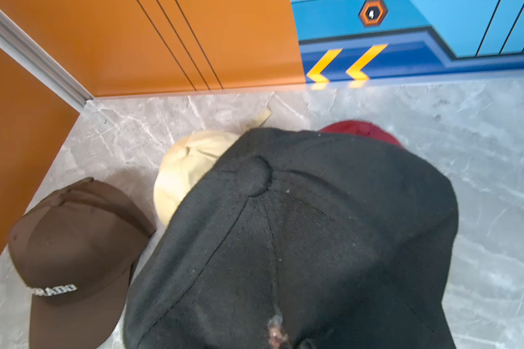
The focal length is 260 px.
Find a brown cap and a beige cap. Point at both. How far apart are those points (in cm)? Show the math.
Brown cap: pixel (75, 244), depth: about 37.0 cm
Beige cap: pixel (192, 155), depth: about 35.4 cm
Gap in the image plane: about 20.5 cm
Depth gap = 37.0 - 35.4 = 1.6 cm
Straight-line distance = sqrt(gap in the image plane^2 + depth gap^2) = sqrt(20.5^2 + 1.6^2) = 20.6 cm
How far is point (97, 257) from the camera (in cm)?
39.1
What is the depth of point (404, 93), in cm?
50.2
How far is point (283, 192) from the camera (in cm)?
11.3
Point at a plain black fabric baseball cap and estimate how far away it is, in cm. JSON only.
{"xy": [286, 330], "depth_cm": 9.0}
